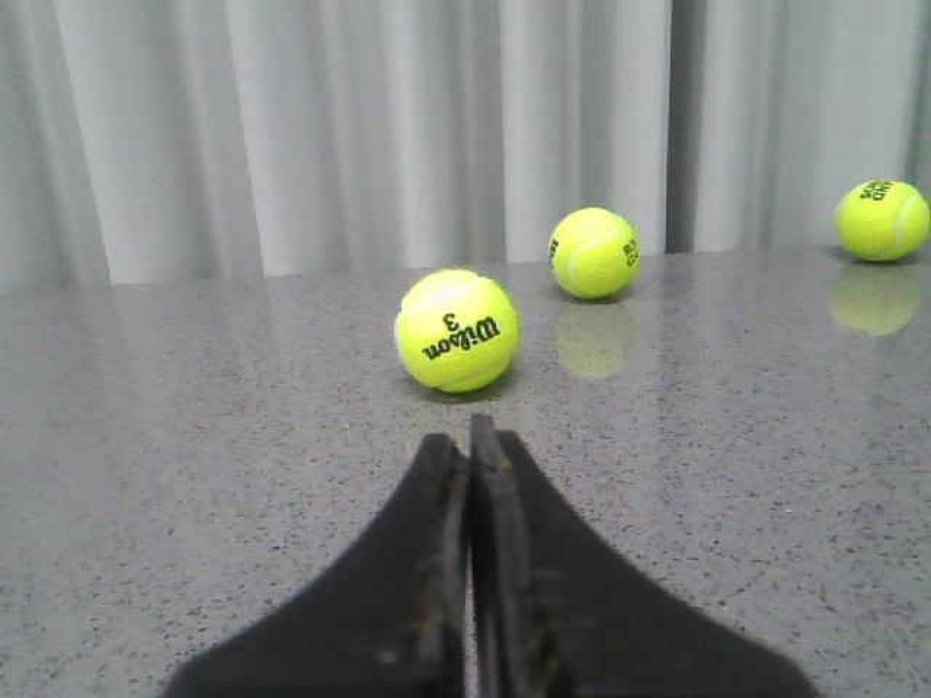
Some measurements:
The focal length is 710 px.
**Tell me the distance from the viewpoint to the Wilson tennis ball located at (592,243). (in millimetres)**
Around 510 mm

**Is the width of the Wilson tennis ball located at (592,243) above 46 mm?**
Yep

